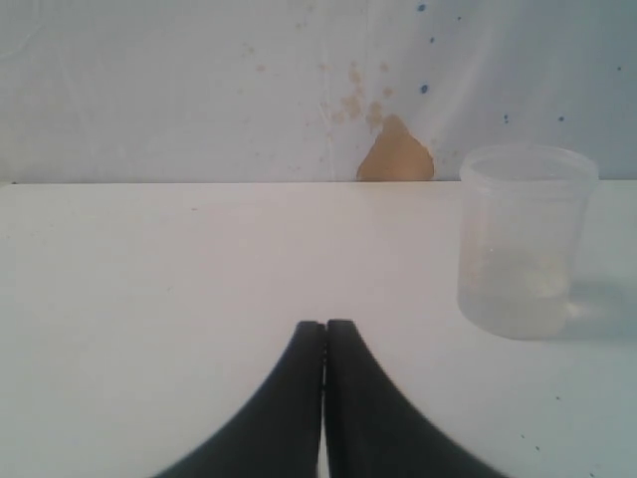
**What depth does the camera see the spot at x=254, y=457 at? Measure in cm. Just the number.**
6

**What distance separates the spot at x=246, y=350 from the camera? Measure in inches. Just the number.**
16

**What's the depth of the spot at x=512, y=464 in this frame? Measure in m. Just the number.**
0.30

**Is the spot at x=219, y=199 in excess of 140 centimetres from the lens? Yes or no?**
No

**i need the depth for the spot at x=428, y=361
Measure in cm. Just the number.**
38

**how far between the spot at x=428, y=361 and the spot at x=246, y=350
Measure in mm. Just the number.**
146

